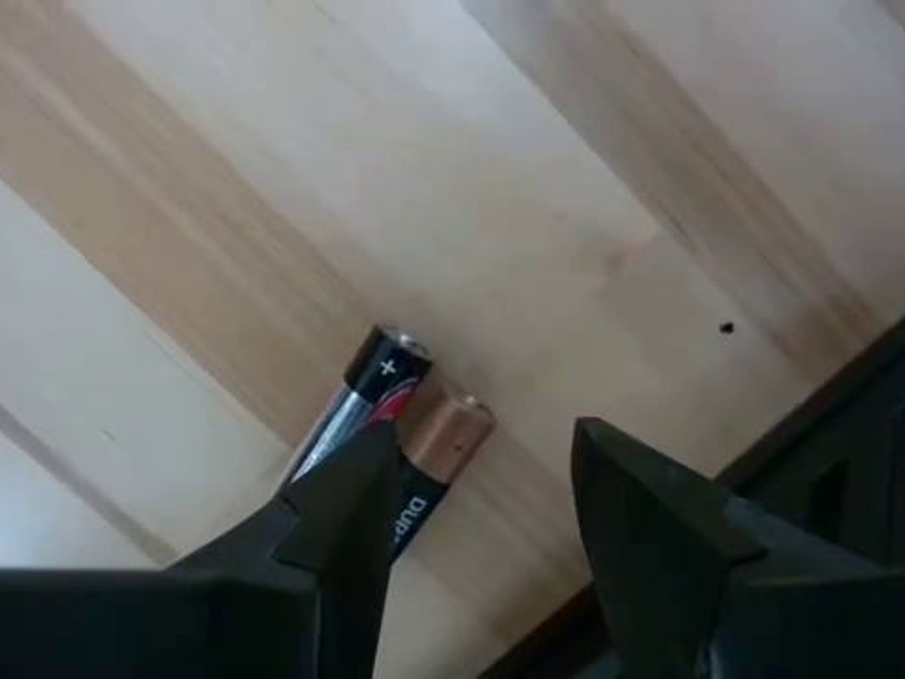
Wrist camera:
Input: How far should you strafe to line up with the black frame rail at (870, 395)?
Output: Around 7.7 cm to the right.
Input: In the approach direction, what's the distance between the fingertips and the black frame rail at (870, 395)?
Output: Still 1.2 cm.
Input: What vertical correction in the tool frame aligns the tool tip with the black frame rail at (870, 395)?
Output: Estimate: 0.4 cm up.
